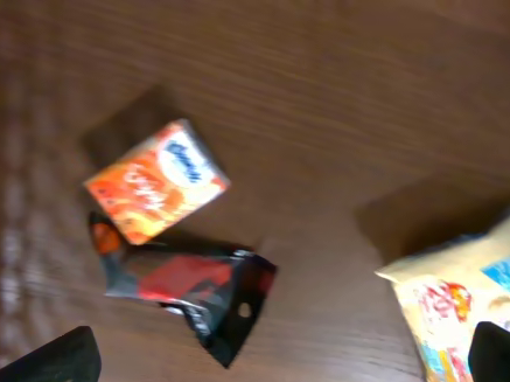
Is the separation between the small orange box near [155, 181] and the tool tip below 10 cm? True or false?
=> false
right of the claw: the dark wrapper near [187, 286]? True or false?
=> false
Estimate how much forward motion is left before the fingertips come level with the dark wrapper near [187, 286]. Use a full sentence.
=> The forward offset of the dark wrapper near [187, 286] from the gripper's fingertips along the tool axis is 13.5 cm.
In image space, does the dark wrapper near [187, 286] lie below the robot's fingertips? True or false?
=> False.
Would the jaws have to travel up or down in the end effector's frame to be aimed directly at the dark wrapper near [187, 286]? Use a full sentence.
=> In the end effector's frame, the vertical direction toward the dark wrapper near [187, 286] is down.
